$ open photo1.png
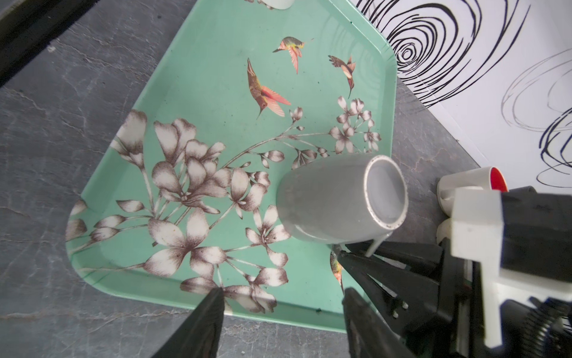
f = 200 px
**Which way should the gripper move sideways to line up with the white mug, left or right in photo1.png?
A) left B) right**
B) right

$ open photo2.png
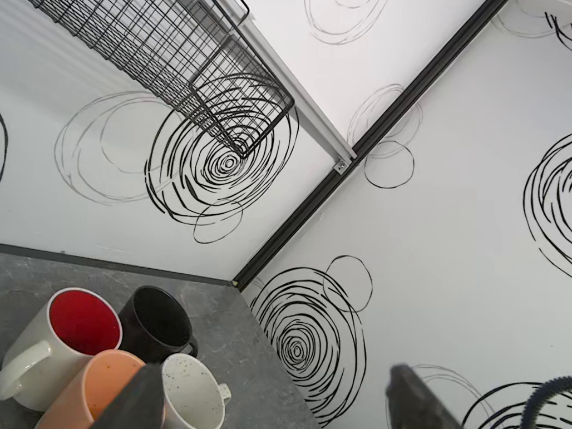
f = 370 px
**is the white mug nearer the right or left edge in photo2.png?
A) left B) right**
A) left

